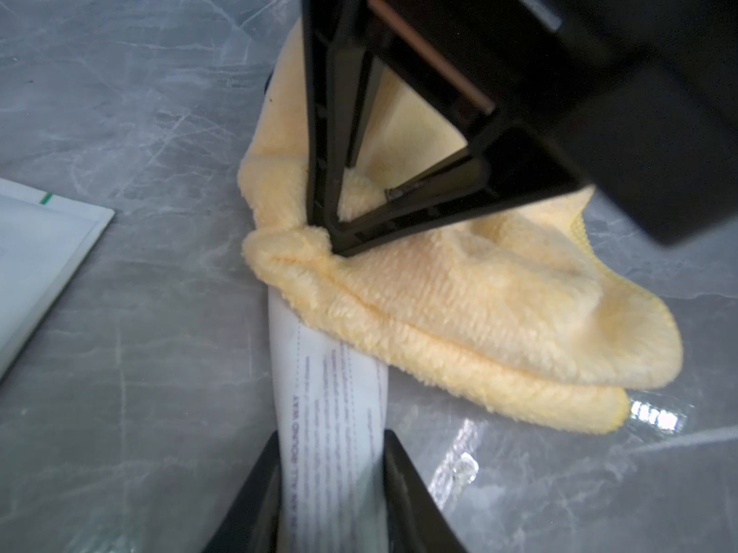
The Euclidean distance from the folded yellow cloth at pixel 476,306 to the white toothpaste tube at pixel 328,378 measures 4.8cm.
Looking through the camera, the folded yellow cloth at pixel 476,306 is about 9.4cm away.
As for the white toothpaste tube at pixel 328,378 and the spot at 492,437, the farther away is the spot at 492,437.
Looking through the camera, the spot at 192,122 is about 13.2cm away.
